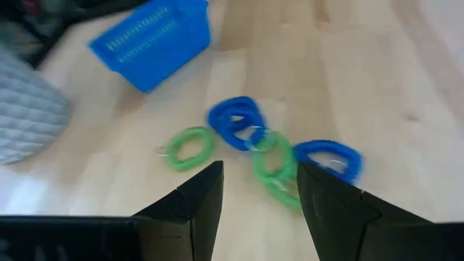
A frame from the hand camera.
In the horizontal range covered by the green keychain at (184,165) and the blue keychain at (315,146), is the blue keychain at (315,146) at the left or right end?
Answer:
right
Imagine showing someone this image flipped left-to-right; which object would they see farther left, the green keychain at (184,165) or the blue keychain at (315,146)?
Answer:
the blue keychain
